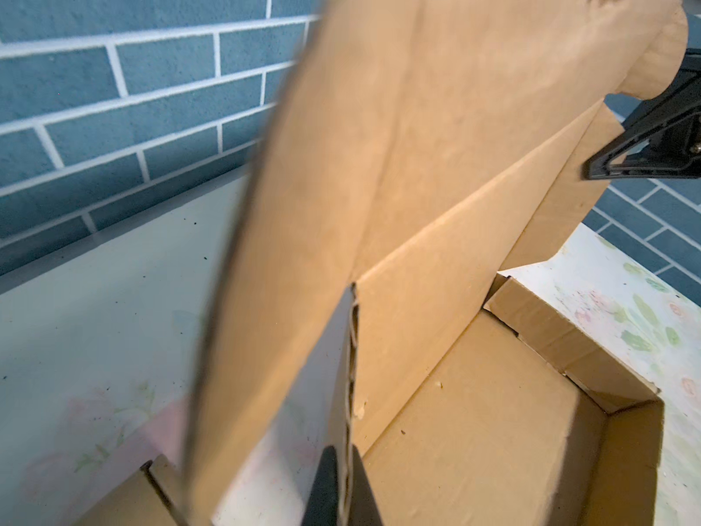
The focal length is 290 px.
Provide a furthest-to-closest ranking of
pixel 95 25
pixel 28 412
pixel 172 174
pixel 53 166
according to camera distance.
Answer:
1. pixel 172 174
2. pixel 53 166
3. pixel 95 25
4. pixel 28 412

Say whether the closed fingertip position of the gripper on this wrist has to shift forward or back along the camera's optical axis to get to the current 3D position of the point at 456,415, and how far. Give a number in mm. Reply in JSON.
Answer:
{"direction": "forward", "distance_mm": 181}

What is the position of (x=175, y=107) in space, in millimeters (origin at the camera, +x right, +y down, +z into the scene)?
(-169, -138, 287)

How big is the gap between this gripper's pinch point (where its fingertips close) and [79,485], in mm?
200

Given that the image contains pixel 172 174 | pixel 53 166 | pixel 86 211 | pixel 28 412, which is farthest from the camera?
pixel 172 174

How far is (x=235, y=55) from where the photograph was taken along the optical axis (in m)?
0.31

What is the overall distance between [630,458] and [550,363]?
0.319 feet

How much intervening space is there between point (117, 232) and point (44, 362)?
12.9 cm

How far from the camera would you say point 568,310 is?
415 mm

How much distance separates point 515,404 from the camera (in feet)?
0.97

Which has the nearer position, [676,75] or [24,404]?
[24,404]

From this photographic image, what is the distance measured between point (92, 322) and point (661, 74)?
1.453 feet

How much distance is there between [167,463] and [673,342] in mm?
651

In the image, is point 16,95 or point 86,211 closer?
point 16,95

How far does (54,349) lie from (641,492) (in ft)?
1.53

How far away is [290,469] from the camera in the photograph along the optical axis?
20.8 cm

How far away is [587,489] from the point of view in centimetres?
26.3

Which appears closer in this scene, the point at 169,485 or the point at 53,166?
the point at 169,485

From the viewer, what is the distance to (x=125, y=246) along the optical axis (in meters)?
0.27

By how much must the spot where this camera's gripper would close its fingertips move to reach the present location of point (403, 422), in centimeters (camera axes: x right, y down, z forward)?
(5.1, 7.3, 16.2)

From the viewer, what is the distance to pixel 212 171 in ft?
1.23

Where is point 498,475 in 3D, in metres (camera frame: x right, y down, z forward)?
(0.128, 0.173, 0.248)

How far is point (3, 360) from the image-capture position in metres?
0.19

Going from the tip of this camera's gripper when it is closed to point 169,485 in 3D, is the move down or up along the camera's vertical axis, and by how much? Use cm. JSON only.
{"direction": "down", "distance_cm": 5.3}

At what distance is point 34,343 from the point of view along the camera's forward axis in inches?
8.10

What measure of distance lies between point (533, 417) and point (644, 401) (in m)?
0.11

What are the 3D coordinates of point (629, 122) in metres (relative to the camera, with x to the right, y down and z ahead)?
(0.213, -0.099, 0.245)
